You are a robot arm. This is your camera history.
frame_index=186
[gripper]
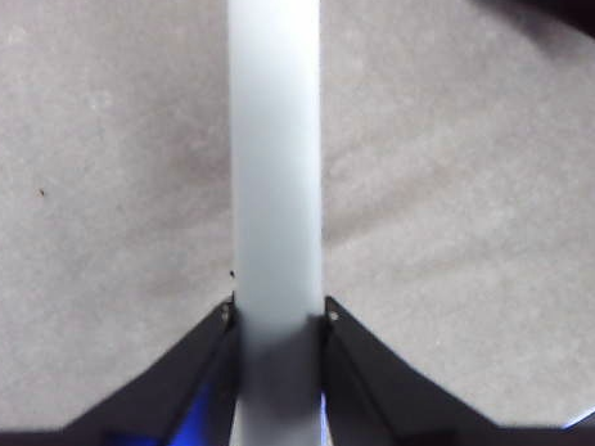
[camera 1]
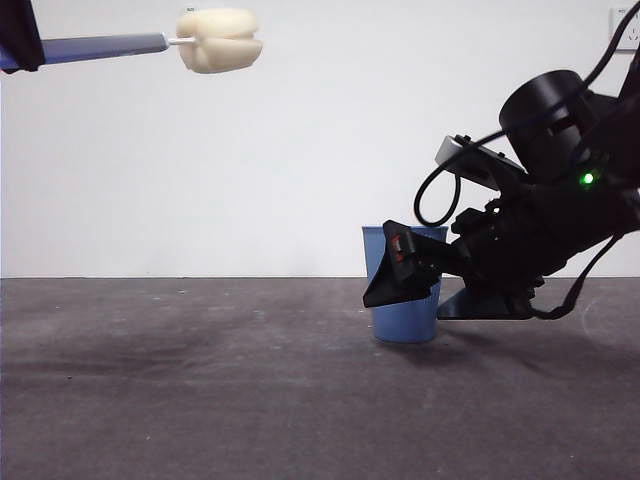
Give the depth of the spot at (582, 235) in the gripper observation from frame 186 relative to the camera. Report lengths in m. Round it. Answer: ~0.35 meters.
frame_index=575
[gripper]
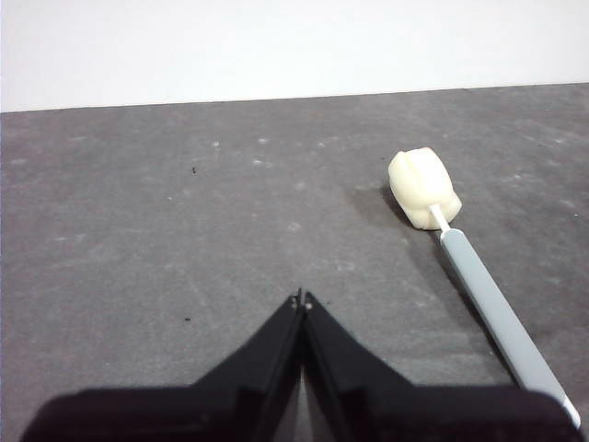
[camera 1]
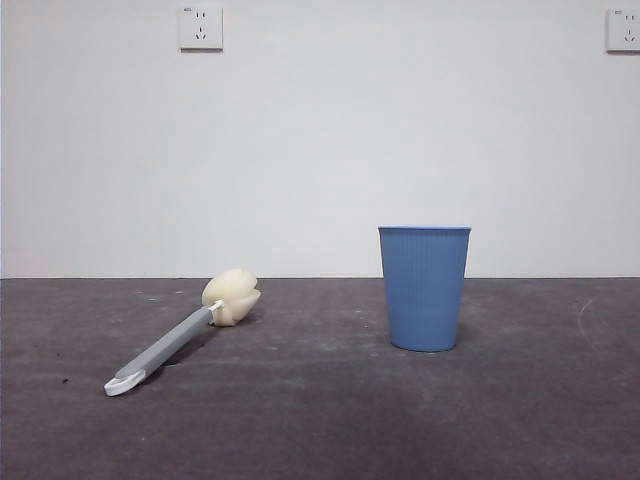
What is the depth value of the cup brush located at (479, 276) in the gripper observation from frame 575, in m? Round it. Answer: ~0.30 meters.
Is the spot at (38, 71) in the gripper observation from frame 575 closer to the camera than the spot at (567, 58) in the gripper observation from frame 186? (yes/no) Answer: No.
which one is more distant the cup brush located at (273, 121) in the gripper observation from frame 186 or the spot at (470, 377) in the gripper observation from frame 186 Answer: The spot at (470, 377) in the gripper observation from frame 186.
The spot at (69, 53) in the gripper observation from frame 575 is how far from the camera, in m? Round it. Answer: ~0.64 meters.
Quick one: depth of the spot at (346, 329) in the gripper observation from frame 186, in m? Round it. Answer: ~0.11 meters.
